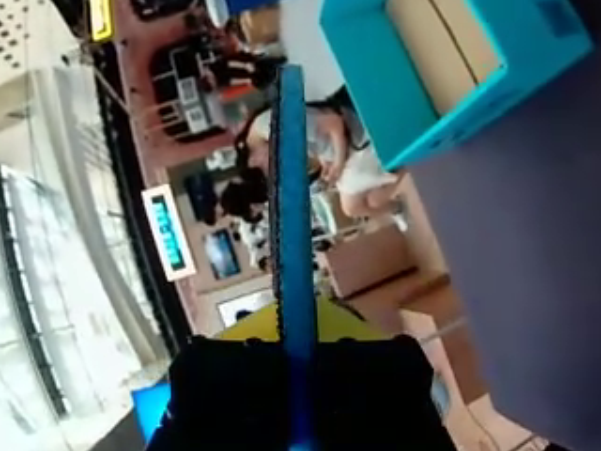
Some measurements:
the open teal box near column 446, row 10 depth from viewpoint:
1.6 ft
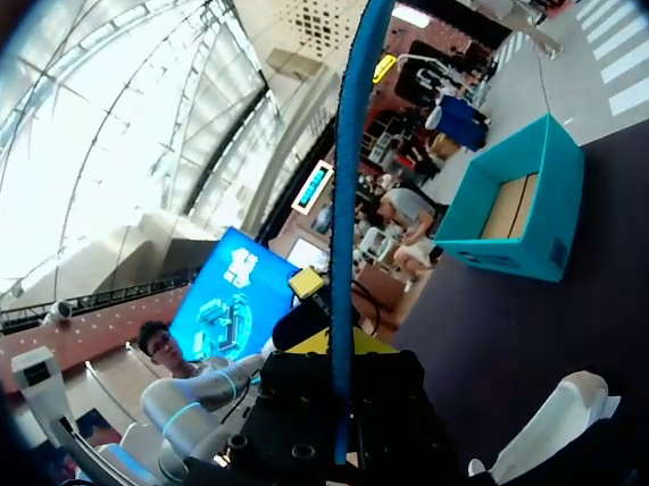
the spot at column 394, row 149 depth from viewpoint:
16.3 ft
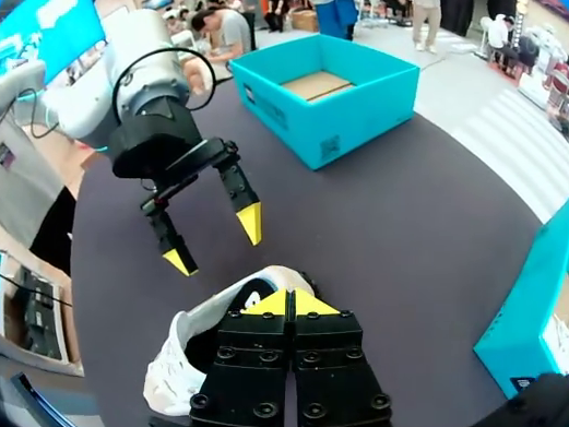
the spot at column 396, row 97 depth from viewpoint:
1.2 ft
